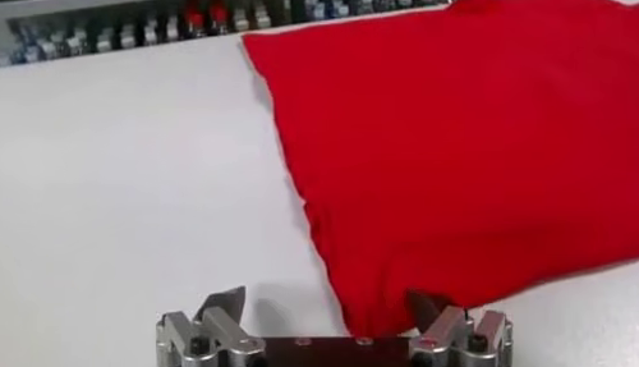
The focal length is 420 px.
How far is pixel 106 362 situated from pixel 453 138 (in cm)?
31.0

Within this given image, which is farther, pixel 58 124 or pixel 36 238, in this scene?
pixel 58 124

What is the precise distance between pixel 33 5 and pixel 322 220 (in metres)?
1.19

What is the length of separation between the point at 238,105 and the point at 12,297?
268 millimetres

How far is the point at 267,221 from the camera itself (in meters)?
0.30

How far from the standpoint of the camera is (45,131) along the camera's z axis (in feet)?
1.36

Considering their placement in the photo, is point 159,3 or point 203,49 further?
point 159,3

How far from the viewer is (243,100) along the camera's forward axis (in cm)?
45.6

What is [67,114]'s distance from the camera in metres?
0.44

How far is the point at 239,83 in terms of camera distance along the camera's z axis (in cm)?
48.8

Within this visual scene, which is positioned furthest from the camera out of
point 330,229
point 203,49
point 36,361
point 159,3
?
point 159,3

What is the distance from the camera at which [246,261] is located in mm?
275

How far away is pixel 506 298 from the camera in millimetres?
254

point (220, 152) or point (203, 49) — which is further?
point (203, 49)

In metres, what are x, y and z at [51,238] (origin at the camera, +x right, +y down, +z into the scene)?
(-0.196, 0.040, 0.297)

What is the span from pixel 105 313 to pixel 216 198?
0.12m

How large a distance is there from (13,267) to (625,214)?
0.43 meters

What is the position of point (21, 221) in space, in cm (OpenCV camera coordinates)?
(-23.0, 2.9, 31.1)

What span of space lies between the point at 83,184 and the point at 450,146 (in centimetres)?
31.3

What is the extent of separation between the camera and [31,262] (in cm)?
27.8

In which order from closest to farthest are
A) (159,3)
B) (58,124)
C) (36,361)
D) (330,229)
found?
1. (36,361)
2. (330,229)
3. (58,124)
4. (159,3)

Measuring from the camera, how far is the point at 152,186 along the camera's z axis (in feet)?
1.11

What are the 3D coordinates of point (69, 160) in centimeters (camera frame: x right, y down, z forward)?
(-22.9, -2.1, 37.3)
